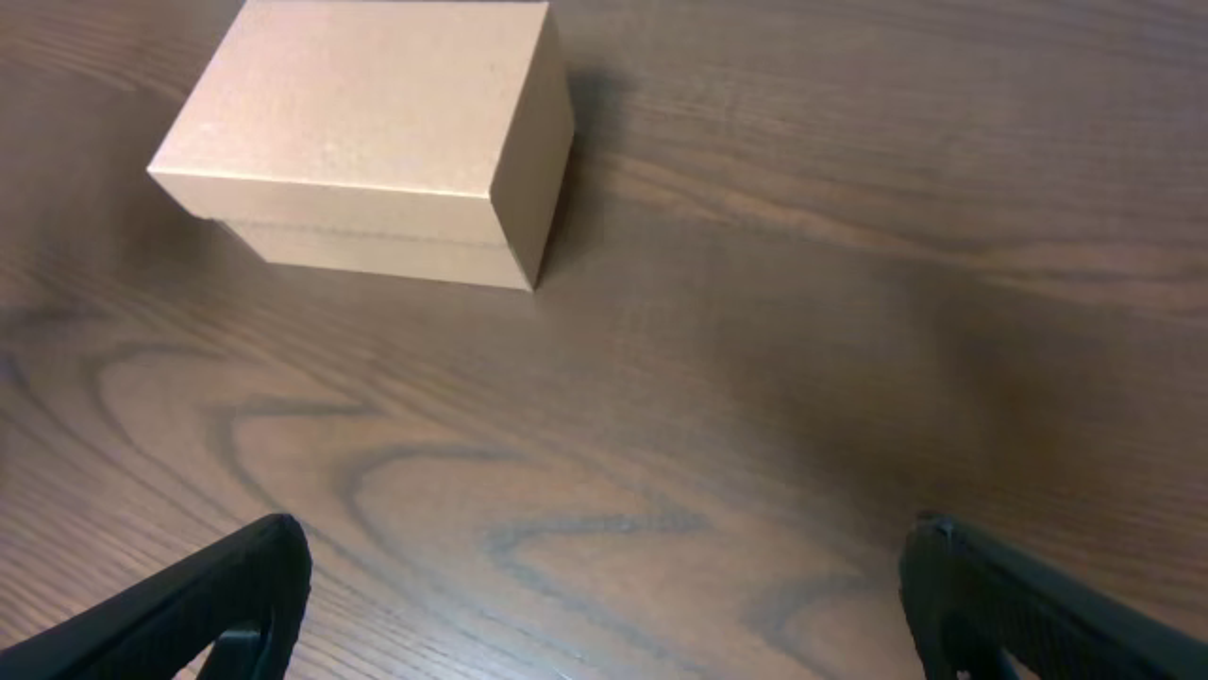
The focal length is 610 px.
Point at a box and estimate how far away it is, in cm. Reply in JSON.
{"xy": [367, 142], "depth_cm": 30.7}
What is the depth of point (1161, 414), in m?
0.30
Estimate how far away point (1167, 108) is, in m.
0.38
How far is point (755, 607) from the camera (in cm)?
29.3
